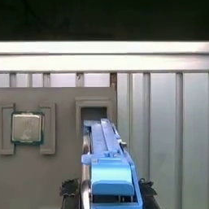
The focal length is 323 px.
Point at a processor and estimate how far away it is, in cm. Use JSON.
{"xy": [24, 128], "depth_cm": 36.0}
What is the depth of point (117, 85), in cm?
38.1
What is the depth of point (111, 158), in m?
0.157
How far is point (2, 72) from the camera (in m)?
0.378
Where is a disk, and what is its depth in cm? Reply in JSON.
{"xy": [108, 185], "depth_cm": 13.7}
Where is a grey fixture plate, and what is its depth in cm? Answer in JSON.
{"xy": [31, 185], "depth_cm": 37.3}
